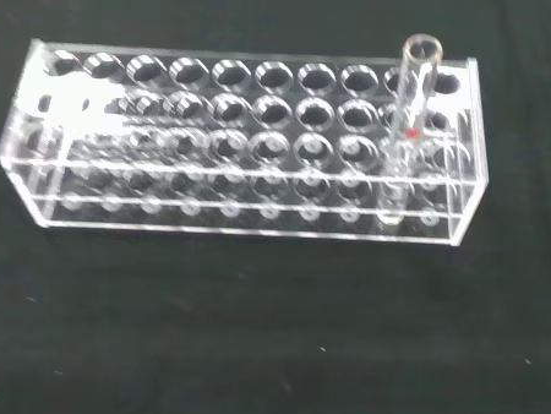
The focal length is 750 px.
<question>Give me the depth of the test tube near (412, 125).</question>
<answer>36.3 cm</answer>
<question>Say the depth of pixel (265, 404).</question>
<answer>38.9 cm</answer>
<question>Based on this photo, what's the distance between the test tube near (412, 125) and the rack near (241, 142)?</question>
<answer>10.7 cm</answer>
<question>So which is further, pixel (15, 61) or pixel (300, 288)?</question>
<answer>pixel (15, 61)</answer>
